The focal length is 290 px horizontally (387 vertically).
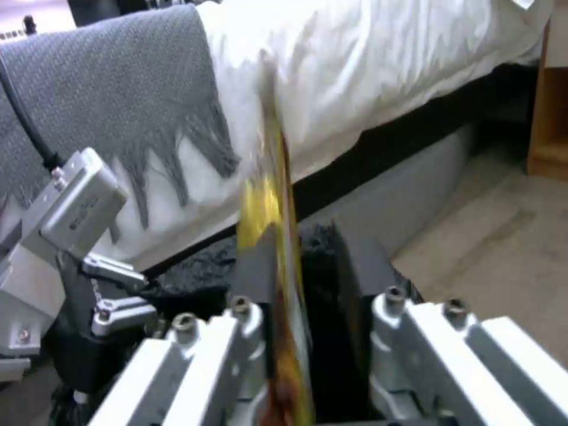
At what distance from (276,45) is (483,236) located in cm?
70.5

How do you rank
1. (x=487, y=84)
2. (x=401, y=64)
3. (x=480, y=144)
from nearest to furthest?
(x=401, y=64), (x=487, y=84), (x=480, y=144)

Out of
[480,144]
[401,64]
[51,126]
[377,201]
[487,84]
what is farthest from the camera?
[480,144]

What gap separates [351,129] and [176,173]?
365mm

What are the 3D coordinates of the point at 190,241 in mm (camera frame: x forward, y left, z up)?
(509, 162, -41)

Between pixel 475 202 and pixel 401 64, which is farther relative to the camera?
pixel 475 202

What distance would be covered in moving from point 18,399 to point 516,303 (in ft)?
3.241

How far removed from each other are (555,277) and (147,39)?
910 mm

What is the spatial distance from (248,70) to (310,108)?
13.1 centimetres

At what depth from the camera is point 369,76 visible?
1.971 ft

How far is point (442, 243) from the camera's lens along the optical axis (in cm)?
82.8

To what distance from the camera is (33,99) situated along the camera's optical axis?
381mm

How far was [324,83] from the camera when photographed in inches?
22.05

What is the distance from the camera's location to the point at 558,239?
747 millimetres

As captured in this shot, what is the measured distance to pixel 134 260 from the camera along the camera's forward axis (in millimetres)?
460

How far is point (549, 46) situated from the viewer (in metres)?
0.869

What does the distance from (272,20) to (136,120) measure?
263 mm

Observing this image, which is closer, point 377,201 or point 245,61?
point 245,61

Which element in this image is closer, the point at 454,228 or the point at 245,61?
the point at 245,61

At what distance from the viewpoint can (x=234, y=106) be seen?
486 mm

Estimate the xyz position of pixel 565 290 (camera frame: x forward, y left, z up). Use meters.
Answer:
(0.630, -0.616, -0.132)

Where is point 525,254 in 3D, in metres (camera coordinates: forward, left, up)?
(0.731, -0.615, -0.086)

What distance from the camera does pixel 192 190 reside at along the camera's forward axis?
47.5cm
